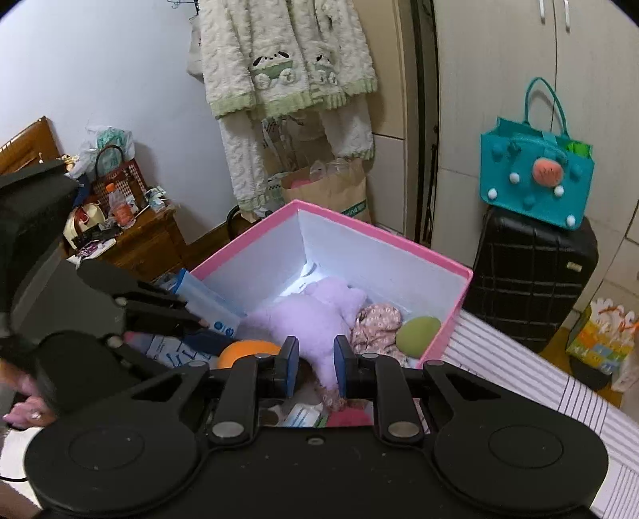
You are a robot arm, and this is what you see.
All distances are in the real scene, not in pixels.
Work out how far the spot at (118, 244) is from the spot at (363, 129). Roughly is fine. around 98 centimeters
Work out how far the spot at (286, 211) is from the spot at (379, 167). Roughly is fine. around 97 centimeters
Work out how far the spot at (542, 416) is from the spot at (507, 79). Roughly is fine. around 89 centimeters
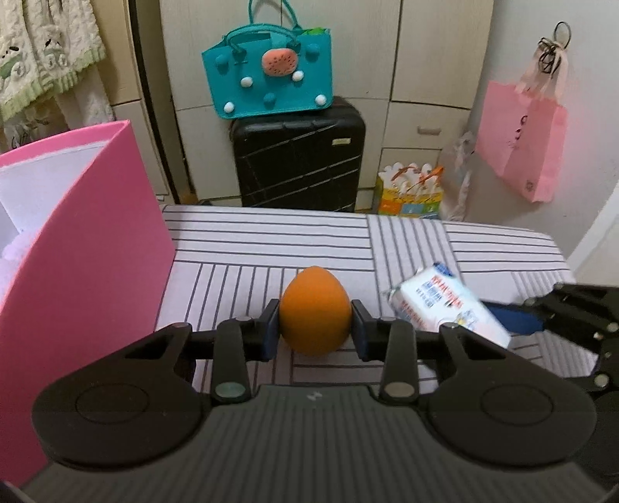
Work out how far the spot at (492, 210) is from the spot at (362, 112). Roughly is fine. around 55 centimeters
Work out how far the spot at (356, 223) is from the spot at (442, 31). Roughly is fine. around 86 centimeters
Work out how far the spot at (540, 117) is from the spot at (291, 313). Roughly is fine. around 75 centimeters
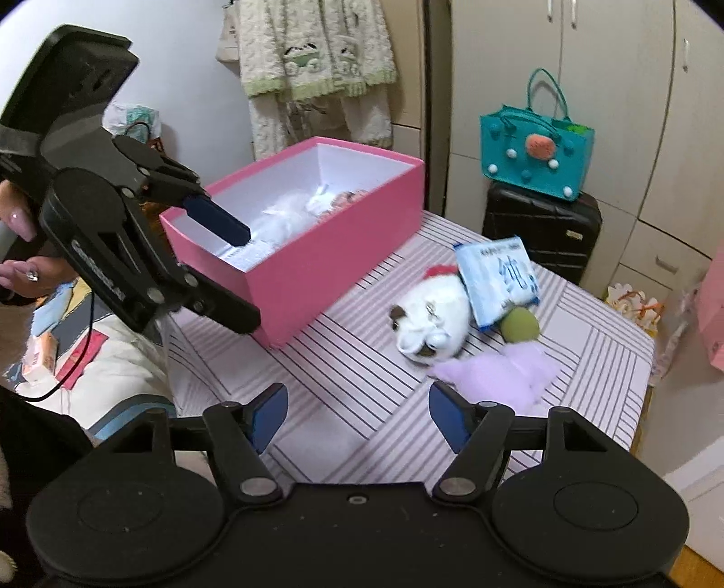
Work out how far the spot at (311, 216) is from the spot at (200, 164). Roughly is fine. around 128 centimeters
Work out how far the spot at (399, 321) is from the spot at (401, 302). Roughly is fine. around 2 centimeters
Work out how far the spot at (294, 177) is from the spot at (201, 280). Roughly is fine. around 41 centimeters
